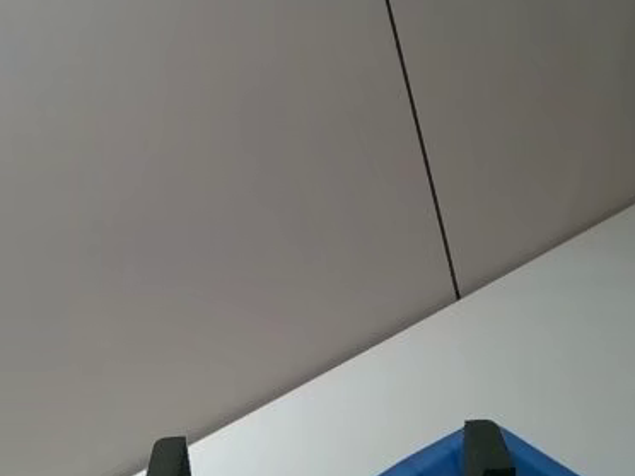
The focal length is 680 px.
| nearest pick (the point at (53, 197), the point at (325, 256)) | The point at (53, 197). |
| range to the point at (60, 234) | 47 centimeters. |
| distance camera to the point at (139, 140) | 49 centimeters. |
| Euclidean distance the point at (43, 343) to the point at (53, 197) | 11 centimeters. |
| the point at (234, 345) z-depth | 55 centimeters. |
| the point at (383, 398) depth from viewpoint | 53 centimeters. |
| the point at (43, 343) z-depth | 48 centimeters. |
